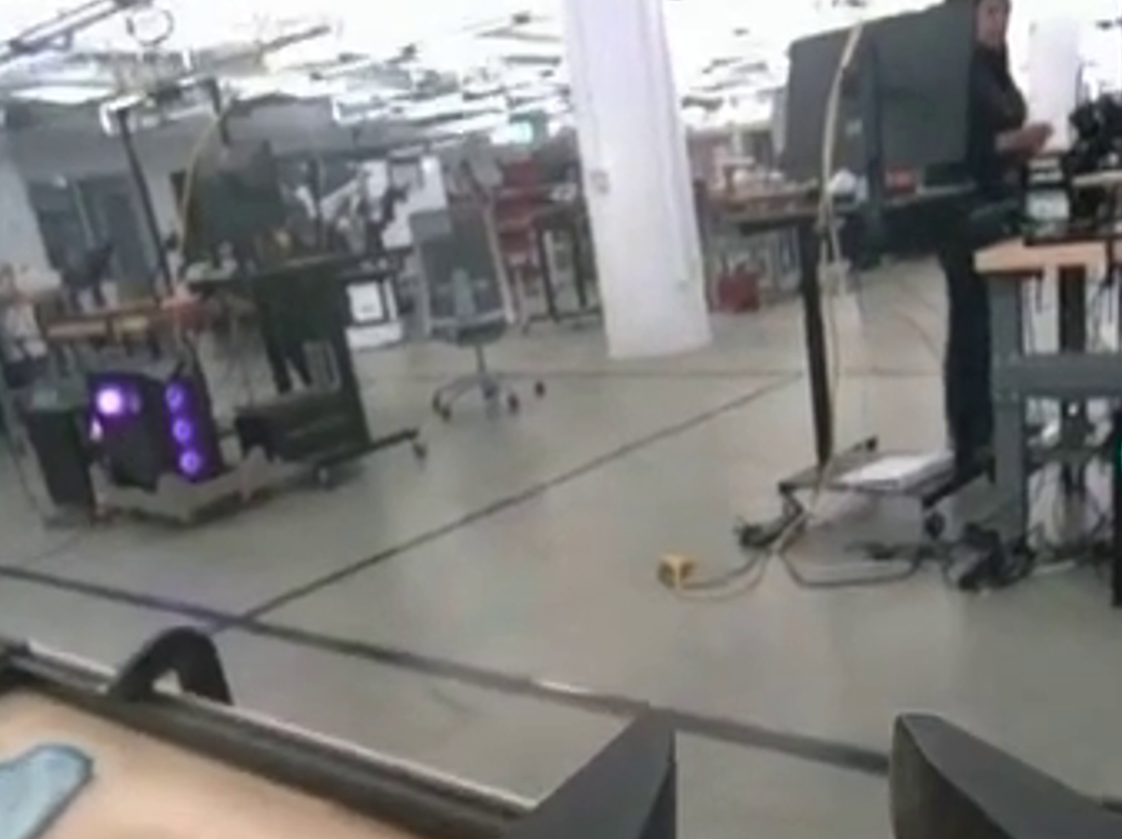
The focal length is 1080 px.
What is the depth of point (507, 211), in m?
5.771
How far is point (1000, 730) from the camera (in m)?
2.144
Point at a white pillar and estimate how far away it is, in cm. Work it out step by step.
Location: (634, 158)
Edge pixels: (583, 165), (685, 150)
Apparent span = √((685 − 583)² + (165 − 150)²) = 103 px
Real span ≈ 52.1 cm
Depth = focal length × real span / apparent span = 1080 × 52.1 / 103 = 546.3 cm
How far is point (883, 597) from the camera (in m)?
2.862
